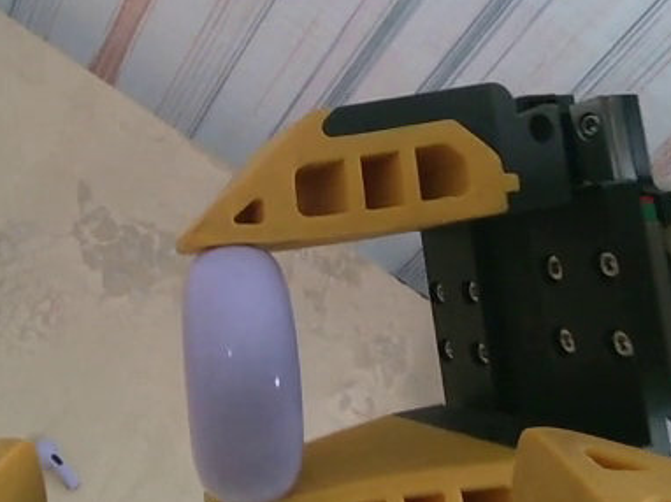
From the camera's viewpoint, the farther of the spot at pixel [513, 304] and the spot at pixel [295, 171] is the spot at pixel [513, 304].
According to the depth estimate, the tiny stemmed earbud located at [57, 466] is 37 cm from the camera.
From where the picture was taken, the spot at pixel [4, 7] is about 71 cm away.
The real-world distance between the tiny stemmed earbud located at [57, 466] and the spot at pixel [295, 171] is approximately 31 cm.
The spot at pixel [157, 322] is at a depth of 50 cm.
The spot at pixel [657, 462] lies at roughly 8 cm from the camera.
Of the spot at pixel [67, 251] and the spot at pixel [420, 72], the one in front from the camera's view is the spot at pixel [67, 251].
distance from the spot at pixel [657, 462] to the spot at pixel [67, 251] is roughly 47 cm
